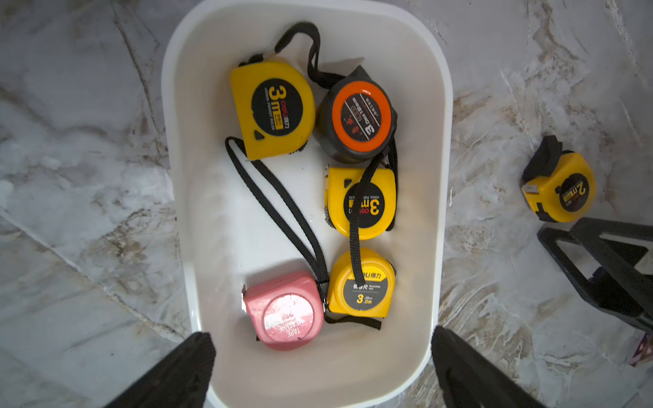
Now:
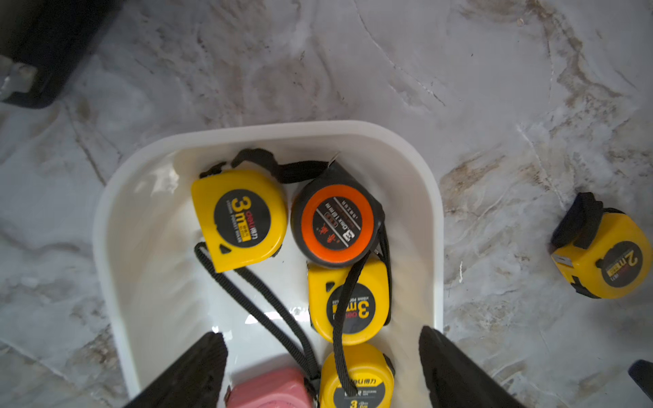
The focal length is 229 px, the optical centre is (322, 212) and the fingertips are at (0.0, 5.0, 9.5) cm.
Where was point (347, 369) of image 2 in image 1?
[360, 258]
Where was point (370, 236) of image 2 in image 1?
[387, 133]
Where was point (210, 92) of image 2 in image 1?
out of view
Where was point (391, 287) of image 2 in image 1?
[397, 193]
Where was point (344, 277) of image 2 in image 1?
[360, 175]
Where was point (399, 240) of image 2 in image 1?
[407, 149]
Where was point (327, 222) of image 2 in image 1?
[353, 114]
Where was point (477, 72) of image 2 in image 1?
[473, 20]
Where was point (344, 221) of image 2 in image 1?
[366, 116]
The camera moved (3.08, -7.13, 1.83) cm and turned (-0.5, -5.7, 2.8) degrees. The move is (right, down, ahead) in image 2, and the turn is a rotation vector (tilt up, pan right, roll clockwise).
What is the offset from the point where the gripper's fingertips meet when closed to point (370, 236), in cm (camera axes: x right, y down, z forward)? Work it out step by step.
In image 1: (387, 133)
Lens distortion: small
Without the rotation = (387, 133) rotated by (0.5, 5.7, -2.8) degrees = (408, 124)
Shift in y = 124 − 236 = -112 px
Pixels from centre = 124 − 212 = -88 px
Depth = (focal length × move down − pixels from centre × move ahead) ÷ shift = (229 × (-7.13) − (-88) × 1.83) ÷ (-112) = (-1632.77 − (-161.04)) ÷ (-112) = -1471.73 ÷ (-112) = 13.1 cm
Right of the camera = (x − centre x) × depth ÷ focal length = (370 − 322) × 13.1 ÷ 229 = 2.7 cm
Down from the camera = (y − centre y) × depth ÷ focal length = (236 − 212) × 13.1 ÷ 229 = 1.4 cm
Offset = (right, down, depth) − fingertips = (2.7, 1.4, 13.1) − (0.0, 5.0, 9.5) = (2.7, -3.6, 3.6) cm
Is that point where the fingertips would close? no
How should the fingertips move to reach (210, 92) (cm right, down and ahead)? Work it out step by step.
In image 1: out of view, so can't triangulate
Depth by eye ≈ 15.3 cm
Right of the camera ≈ -7.5 cm
Down from the camera ≈ -7.5 cm
Offset = (right, down, depth) − fingertips = (-7.5, -7.5, 15.3) − (0.0, 5.0, 9.5) = (-7.5, -12.5, 5.8) cm
Is that point where the fingertips would close? no
